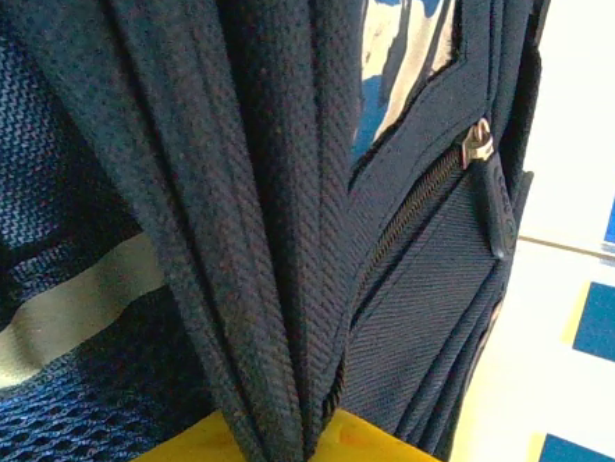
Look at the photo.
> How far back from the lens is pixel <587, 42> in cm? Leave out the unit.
45.4
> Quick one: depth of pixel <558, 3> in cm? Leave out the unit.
43.3
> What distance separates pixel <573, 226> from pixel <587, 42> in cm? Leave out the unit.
31.6
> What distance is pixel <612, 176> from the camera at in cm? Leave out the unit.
59.2
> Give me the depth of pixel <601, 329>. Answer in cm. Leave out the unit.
71.0
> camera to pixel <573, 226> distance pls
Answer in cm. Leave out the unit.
71.1
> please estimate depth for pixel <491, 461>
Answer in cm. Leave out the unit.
67.9
